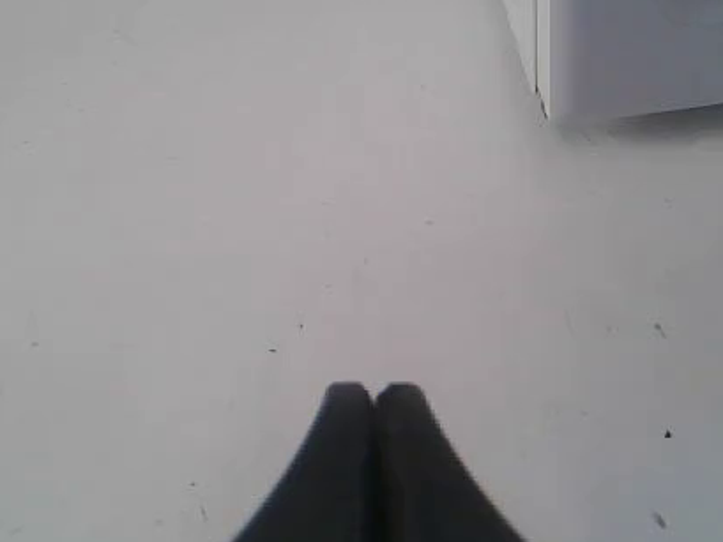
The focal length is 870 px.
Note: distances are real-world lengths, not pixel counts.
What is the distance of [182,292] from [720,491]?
23.1 cm

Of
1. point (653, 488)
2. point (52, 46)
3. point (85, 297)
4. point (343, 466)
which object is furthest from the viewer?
point (52, 46)

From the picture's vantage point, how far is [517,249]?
385 millimetres

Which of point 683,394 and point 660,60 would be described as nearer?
point 683,394

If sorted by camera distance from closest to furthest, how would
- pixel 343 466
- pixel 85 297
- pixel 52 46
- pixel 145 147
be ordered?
pixel 343 466
pixel 85 297
pixel 145 147
pixel 52 46

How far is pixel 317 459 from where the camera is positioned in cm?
9.5

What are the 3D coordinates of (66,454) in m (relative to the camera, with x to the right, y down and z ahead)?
(-0.109, 0.067, 0.328)

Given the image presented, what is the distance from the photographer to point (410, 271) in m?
0.38

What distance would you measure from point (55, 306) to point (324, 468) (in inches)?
13.10

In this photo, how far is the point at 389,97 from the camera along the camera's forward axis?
49.5cm

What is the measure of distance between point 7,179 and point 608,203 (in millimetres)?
324

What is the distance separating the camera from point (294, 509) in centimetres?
8.6

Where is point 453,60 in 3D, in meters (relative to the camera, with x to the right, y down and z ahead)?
(0.055, -0.127, 0.518)

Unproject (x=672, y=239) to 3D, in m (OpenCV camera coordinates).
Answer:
(0.135, -0.014, 0.380)

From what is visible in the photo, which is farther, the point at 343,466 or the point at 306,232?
the point at 306,232

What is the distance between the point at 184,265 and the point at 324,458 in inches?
12.68

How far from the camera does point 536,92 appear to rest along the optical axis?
457mm

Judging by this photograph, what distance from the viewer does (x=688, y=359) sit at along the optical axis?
0.33 m

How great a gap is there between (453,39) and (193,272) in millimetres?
240

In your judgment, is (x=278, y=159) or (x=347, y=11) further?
(x=347, y=11)

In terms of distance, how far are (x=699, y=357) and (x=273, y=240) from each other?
0.634 feet

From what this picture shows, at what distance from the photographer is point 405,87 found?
0.50 metres

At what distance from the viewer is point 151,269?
0.41 m
